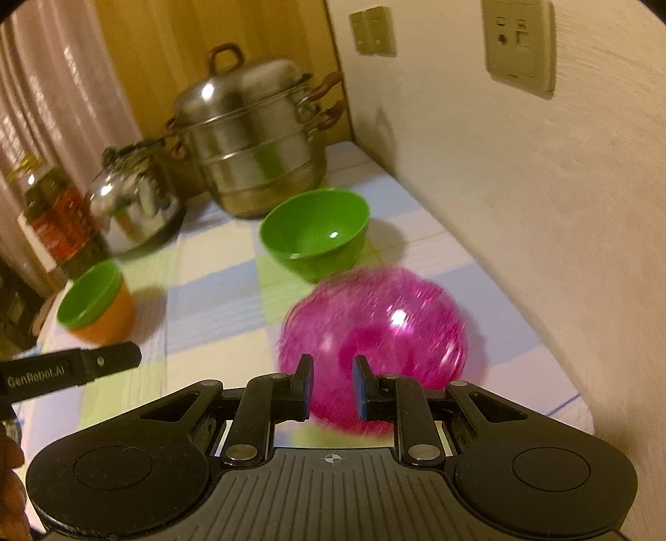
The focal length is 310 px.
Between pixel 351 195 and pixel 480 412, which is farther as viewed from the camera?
pixel 351 195

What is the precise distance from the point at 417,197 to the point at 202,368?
1.498 ft

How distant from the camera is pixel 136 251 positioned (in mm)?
613

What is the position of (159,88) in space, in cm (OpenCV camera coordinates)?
(-39.4, -46.9, 54.8)

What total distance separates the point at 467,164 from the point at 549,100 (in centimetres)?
17.6

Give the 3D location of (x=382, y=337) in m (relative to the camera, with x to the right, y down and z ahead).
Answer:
(0.061, 0.056, 0.337)

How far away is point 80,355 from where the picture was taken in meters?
0.177

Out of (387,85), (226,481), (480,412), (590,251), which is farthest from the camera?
(387,85)

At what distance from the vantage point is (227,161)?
50.4cm

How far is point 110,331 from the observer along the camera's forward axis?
0.420 meters

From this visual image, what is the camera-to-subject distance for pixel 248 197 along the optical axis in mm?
555

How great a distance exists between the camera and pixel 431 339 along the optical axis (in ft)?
0.970

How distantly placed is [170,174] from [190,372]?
54.7cm

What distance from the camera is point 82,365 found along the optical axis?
7.02 inches

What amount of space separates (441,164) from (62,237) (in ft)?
2.633

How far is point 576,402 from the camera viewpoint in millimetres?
232

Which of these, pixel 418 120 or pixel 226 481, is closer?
pixel 226 481
